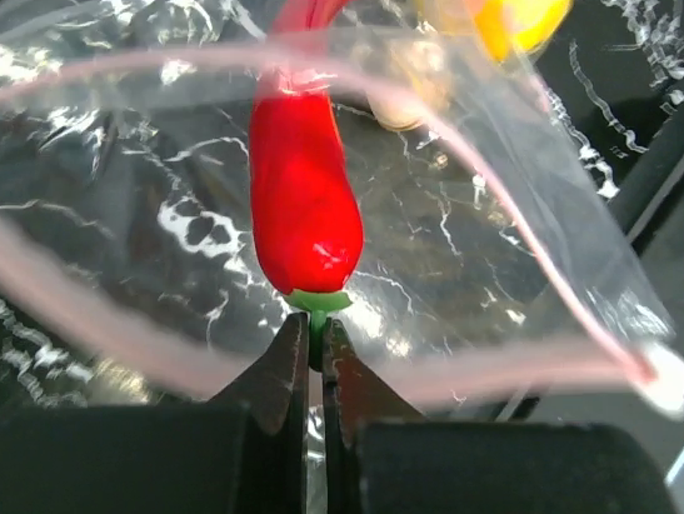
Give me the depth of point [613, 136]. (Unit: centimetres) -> 32.1 cm.
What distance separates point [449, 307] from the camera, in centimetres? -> 28.8 cm.
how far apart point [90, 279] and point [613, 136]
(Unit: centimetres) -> 32.2 cm.
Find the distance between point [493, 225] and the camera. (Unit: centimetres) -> 29.5 cm.
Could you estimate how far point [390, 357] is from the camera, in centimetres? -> 27.8 cm.
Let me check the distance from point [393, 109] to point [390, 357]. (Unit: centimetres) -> 13.6 cm.
